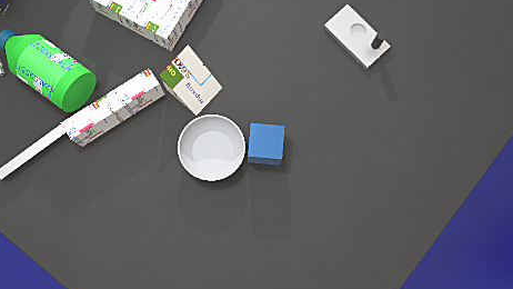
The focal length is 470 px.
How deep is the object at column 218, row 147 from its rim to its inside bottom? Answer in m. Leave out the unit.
0.025

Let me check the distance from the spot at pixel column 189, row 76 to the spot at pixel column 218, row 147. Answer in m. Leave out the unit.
0.102

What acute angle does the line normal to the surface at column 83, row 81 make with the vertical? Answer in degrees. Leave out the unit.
89

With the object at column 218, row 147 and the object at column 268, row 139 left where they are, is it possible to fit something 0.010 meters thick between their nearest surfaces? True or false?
False

